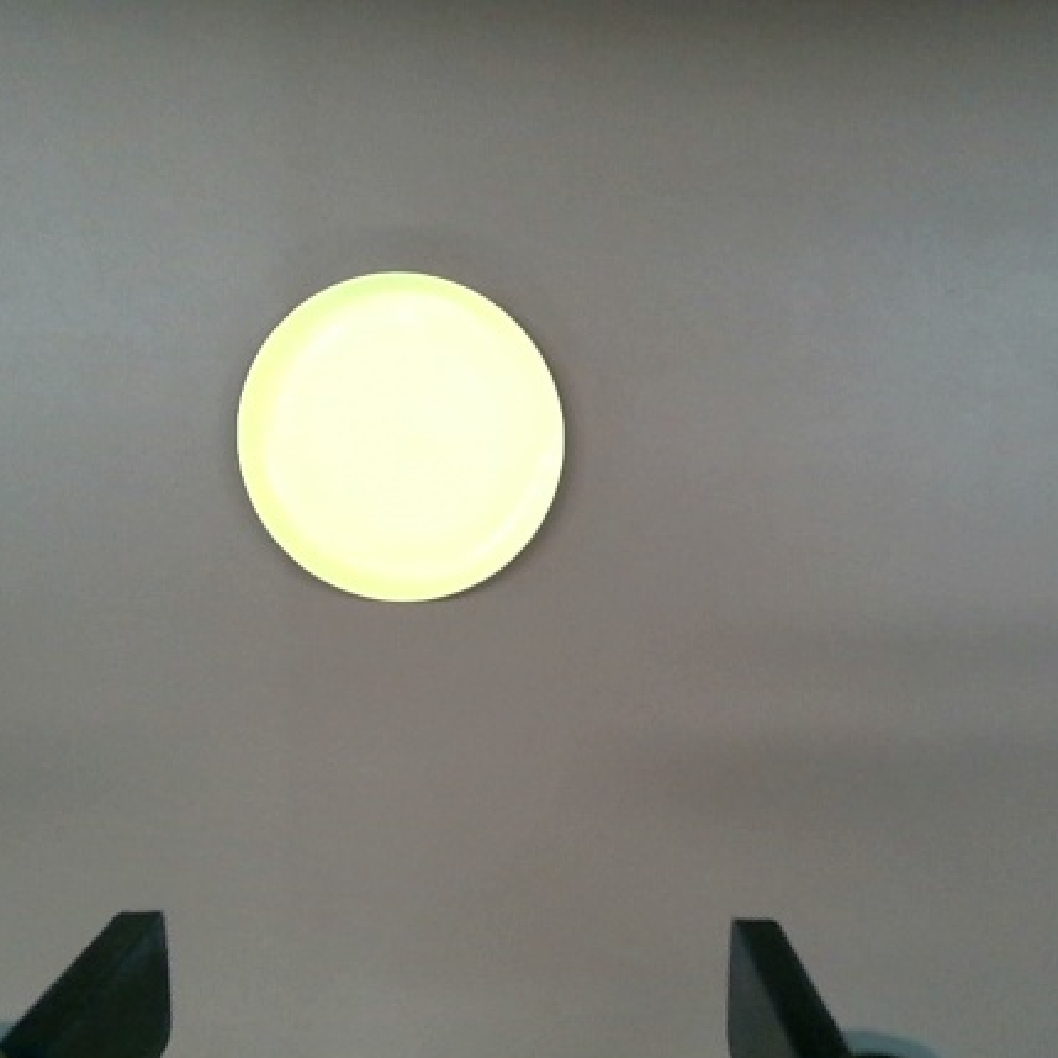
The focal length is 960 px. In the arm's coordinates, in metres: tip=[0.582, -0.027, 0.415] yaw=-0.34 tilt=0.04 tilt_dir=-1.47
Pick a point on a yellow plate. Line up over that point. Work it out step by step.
Yellow plate: pixel (398, 425)
Spot straight below the gripper: (485, 591)
Error right in the image ≈ -0.049 m
Error up in the image ≈ 0.098 m
Image right, in the arm's axes = (cos(yaw), sin(yaw)) = (cos(-0.34), sin(-0.34)) = (0.943, -0.333)
Image up, in the arm's axes = (-sin(yaw), cos(yaw)) = (0.333, 0.943)
Move = error right × image right + error up × image up = -0.049 × (0.943, -0.333) + 0.098 × (0.333, 0.943) = (-0.014, 0.109) m
Goal = tip + move = (0.582, -0.027) + (-0.014, 0.109) = (0.568, 0.082) m
Length of the move = √((-0.014)² + 0.109²) = 0.110 m
Lined up already (within 0.02 m)? 0.110 ≥ 0.02, so no
